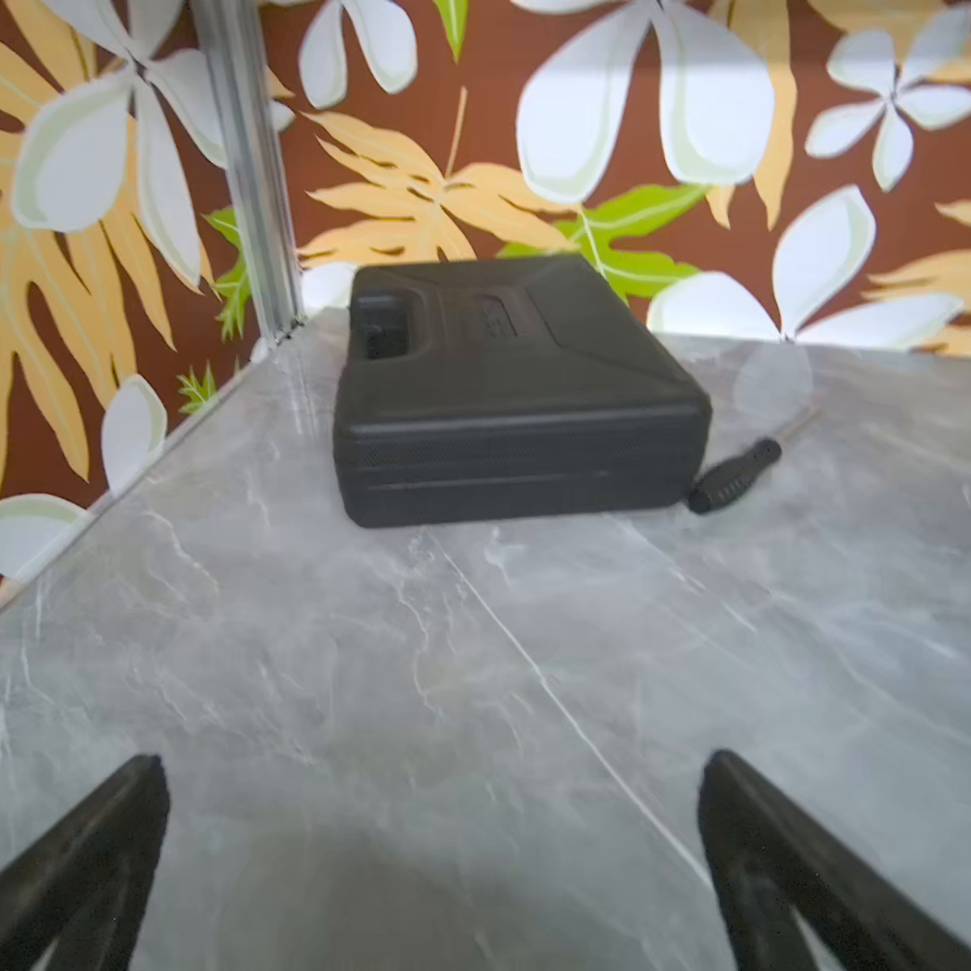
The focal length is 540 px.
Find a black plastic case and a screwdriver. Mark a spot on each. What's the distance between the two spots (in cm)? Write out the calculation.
Black plastic case: pixel (515, 402), depth ≈ 25.9 cm
Screwdriver: pixel (731, 477), depth ≈ 29.0 cm
Offset in the image plane ≈ 12.5 cm
Depth offset = 29.0 - 25.9 = 3.1 cm
Distance = √(offset in the image plane² + depth offset²) = √(12.5² + 3.1²) = 12.9 cm
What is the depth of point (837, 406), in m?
0.369
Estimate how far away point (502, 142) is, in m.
0.447
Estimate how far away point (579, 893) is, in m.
0.165
